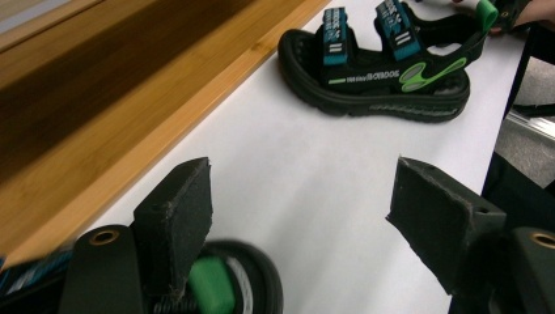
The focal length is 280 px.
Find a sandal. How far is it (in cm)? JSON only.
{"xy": [403, 81], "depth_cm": 24.4}
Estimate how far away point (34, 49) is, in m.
0.285
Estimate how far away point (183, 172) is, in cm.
8.7
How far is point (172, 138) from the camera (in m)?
0.238
